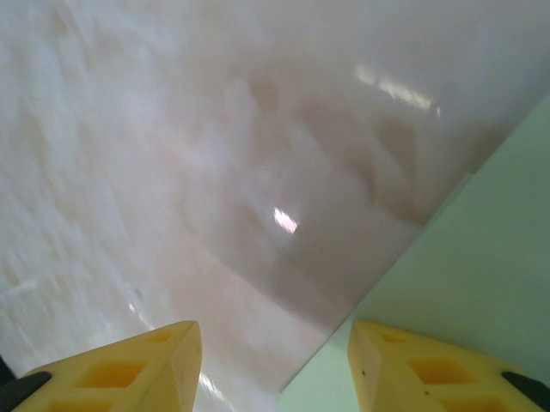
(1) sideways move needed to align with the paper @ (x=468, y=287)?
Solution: Right 43 mm.
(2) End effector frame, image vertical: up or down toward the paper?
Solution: Up.
